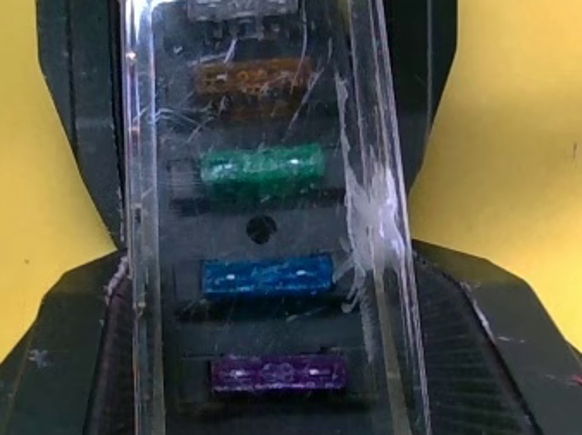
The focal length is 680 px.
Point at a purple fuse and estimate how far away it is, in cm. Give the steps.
Location: (235, 373)
Opposite edges: (212, 374), (346, 374)
Span in the image = 346 - 212 = 134 px
True span ≈ 1.8 cm
Distance = focal length * true span / span in the image = 680 * 1.8 / 134 = 9.1 cm
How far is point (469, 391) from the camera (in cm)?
7.3
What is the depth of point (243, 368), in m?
0.09
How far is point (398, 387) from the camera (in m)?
0.09
